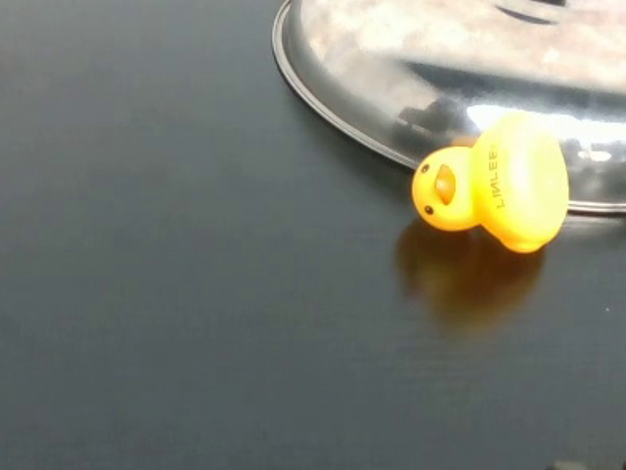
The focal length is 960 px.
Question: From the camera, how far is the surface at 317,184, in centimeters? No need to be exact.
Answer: 36 centimeters.

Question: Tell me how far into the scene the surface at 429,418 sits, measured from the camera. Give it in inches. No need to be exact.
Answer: 11 inches.

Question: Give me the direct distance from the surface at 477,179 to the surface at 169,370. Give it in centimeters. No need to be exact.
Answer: 12 centimeters.

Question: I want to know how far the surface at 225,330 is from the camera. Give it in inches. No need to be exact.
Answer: 11 inches.

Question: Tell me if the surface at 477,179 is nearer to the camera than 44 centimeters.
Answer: Yes.

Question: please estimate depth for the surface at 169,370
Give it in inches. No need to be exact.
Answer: 11 inches.

